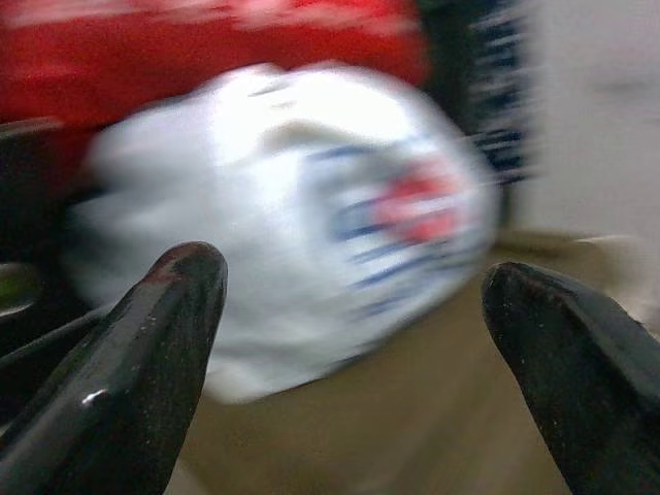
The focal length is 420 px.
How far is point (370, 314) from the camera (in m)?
0.297
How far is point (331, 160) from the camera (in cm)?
28.9
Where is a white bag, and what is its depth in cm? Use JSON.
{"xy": [344, 201], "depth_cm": 29.4}
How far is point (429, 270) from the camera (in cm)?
32.1
